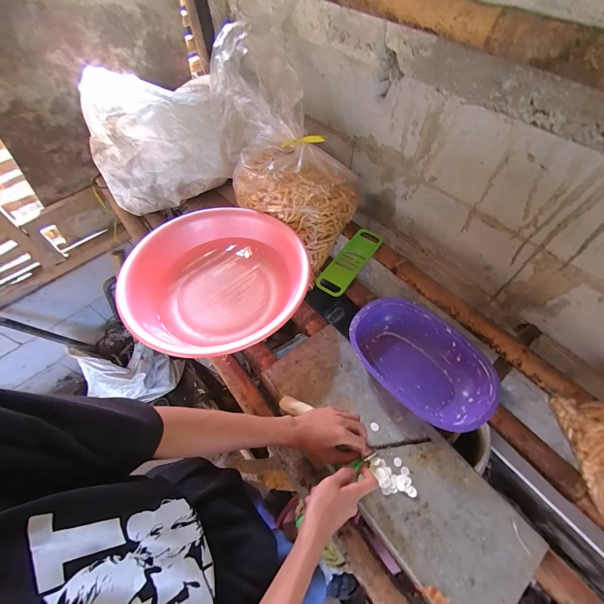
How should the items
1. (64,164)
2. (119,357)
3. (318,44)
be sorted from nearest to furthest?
1. (318,44)
2. (64,164)
3. (119,357)

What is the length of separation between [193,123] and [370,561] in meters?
1.062

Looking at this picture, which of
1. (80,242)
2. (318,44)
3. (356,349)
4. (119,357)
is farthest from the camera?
(119,357)

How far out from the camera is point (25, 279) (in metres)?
1.132

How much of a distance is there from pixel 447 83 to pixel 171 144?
2.279 ft

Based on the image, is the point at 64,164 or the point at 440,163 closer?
the point at 440,163

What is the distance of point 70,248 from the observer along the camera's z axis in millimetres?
1196

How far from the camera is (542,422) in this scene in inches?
35.12

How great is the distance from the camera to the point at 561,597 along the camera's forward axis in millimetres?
463

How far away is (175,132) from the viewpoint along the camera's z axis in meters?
0.823

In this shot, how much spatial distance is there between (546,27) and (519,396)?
90.1cm

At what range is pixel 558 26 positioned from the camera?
41.3 cm

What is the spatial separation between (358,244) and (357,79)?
1.408 ft

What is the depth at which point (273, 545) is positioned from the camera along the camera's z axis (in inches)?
21.13

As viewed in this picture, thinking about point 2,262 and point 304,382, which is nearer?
point 304,382

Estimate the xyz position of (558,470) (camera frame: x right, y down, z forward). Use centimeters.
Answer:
(47.9, 31.5, 55.5)

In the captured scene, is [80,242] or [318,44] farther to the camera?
[80,242]

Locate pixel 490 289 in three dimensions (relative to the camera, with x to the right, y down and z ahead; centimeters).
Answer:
(49.9, -3.4, 78.6)

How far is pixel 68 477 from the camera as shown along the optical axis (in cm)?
26.3

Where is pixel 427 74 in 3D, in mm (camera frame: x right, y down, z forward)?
(263, -476, 622)

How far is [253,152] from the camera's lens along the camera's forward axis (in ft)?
2.813

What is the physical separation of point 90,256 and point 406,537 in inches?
54.58

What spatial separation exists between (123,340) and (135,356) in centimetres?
11.9
